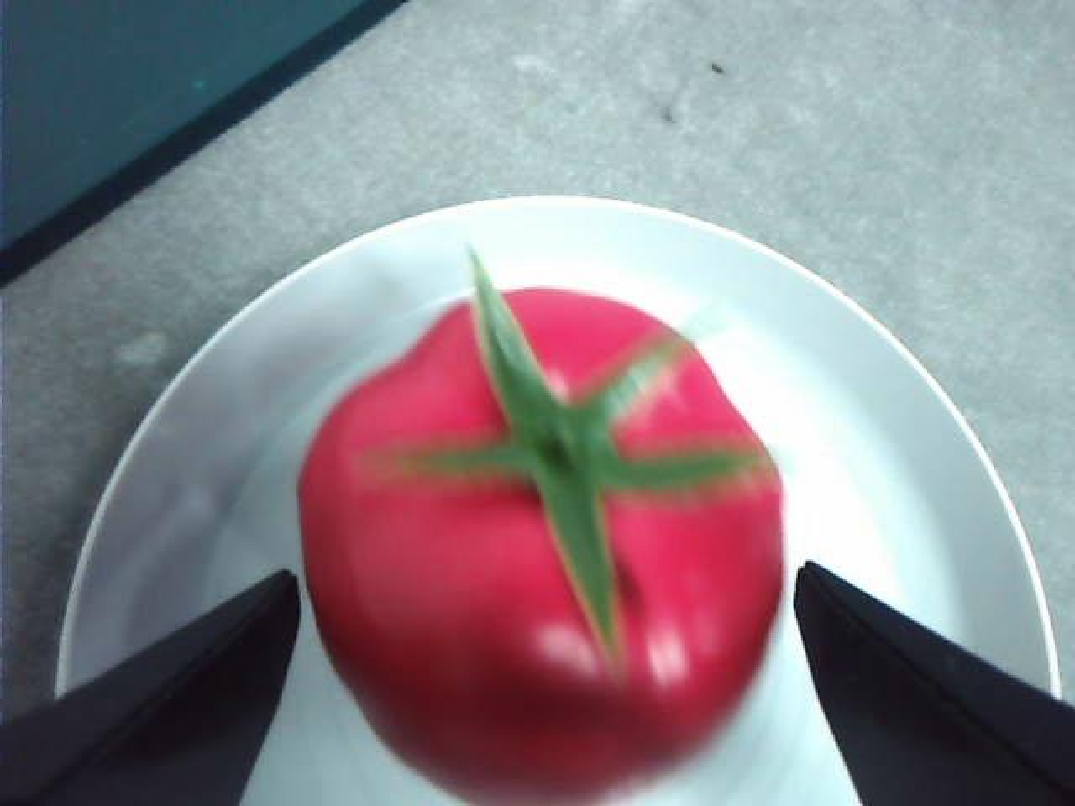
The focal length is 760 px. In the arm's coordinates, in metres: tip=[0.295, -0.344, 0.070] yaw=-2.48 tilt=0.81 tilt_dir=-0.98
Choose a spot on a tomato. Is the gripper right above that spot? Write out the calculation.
Tomato: pixel (546, 538)
Going straight down, the gripper lands at: (556, 587)
Offset right in the picture ≈ -0.003 m
Offset up in the picture ≈ 0.001 m
Picture right, in the arm's axes = (cos(yaw), sin(yaw)) = (cos(-2.48), sin(-2.48)) = (-0.789, -0.614)
Picture up, in the arm's axes = (-sin(yaw), cos(yaw)) = (0.614, -0.789)
Move = offset right · picture right + offset up · picture up = -0.003 · (-0.789, -0.614) + 0.001 · (0.614, -0.789) = (0.003, 0.001) m
Goal = tip + move = (0.295, -0.344) + (0.003, 0.001) = (0.298, -0.343) m
Length of the move = √(0.003² + 0.001²) = 0.003 m
Lined up (within 0.02 m)? 0.003 < 0.02, so yes
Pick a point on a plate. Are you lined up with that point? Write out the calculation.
Plate: pixel (874, 387)
Going straight down, the gripper lands at: (556, 587)
Offset right in the picture ≈ 0.077 m
Offset up in the picture ≈ 0.054 m
Picture right, in the arm's axes = (cos(yaw), sin(yaw)) = (cos(-2.48), sin(-2.48)) = (-0.789, -0.614)
Picture up, in the arm's axes = (-sin(yaw), cos(yaw)) = (0.614, -0.789)
Move = offset right · picture right + offset up · picture up = 0.077 · (-0.789, -0.614) + 0.054 · (0.614, -0.789) = (-0.028, -0.090) m
Goal = tip + move = (0.295, -0.344) + (-0.028, -0.090) = (0.267, -0.434) m
Length of the move = √((-0.028)² + (-0.090)²) = 0.094 m
Lined up (within 0.02 m)? 0.094 ≥ 0.02, so no
